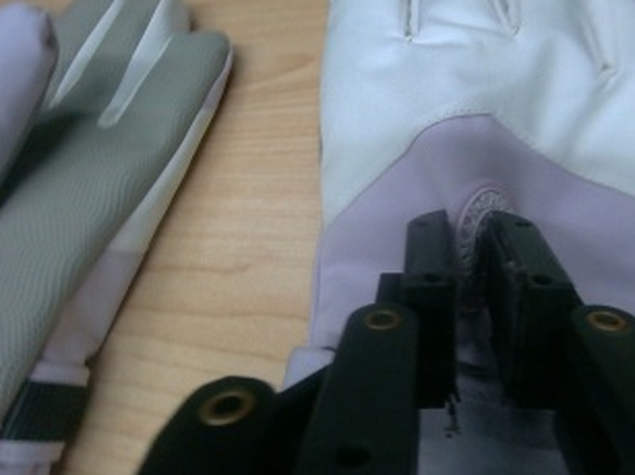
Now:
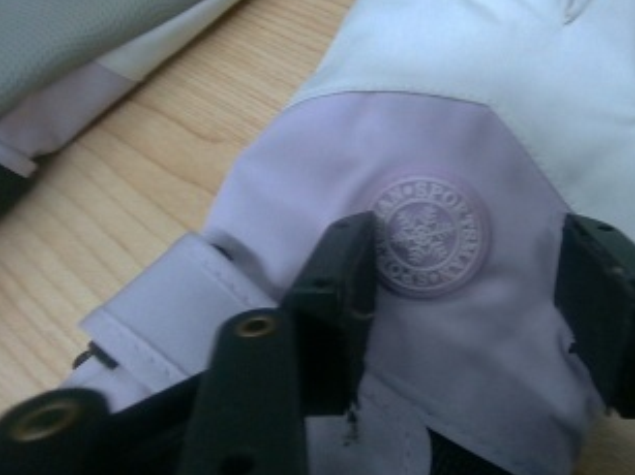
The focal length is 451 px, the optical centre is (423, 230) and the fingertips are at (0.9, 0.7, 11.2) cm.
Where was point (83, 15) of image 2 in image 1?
[81, 215]
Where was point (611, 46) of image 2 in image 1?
[553, 35]
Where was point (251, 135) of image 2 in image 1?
[274, 249]
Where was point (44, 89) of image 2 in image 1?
[74, 296]
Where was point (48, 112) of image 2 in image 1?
[83, 315]
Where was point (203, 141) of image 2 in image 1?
[233, 274]
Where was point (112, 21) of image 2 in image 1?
[108, 208]
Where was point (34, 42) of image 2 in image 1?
[49, 259]
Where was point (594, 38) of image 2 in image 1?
[539, 33]
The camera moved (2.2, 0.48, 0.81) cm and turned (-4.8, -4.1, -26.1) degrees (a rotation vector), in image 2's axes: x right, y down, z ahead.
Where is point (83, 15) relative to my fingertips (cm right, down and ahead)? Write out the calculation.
Match in image 1: (81, 215)
Lens distortion: small
Corrected for the turn = (81, 215) rotated by (4.8, 4.1, 26.1) degrees = (170, 42)
Disparity in x = 170 - 83 = 87 px
Pixels from centre = 170 - 423 = -253 px
Depth = (focal length · move right - pixels from centre · move ahead) / disparity = (451 · 2.2 - (-253) · 0.81) / 87 = (992.2 - (-204.93)) / 87 = 1197.13 / 87 = 13.8 cm
Right of the camera ≈ -10.5 cm
Down from the camera ≈ -6.7 cm
Offset = (right, down, depth) - fingertips = (-10.5, -6.7, 13.8) - (0.9, 0.7, 11.2) = (-11.4, -7.4, 2.6) cm
Is that point where the fingertips would close? no
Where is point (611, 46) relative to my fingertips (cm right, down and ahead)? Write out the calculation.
Match in image 1: (553, 35)
Lens distortion: small
Corrected for the turn = (553, 35) rotated by (4.8, 4.1, 26.1) degrees = (680, 74)
Disparity in x = 680 - 611 = 69 px
Pixels from centre = 680 - 423 = 257 px
Depth = (focal length · move right - pixels from centre · move ahead) / disparity = (451 · 2.2 - 257 · 0.81) / 69 = (992.2 - 208.17) / 69 = 784.03 / 69 = 11.4 cm
Right of the camera = (x - centre x) · depth / focal length = (611 - 423) · 11.4 / 451 = 4.8 cm
Down from the camera = (y - centre y) · depth / focal length = (46 - 230) · 11.4 / 451 = -4.7 cm
Offset = (right, down, depth) - fingertips = (4.8, -4.7, 11.4) - (0.9, 0.7, 11.2) = (3.9, -5.4, 0.2) cm
Is that point where the fingertips would close? no
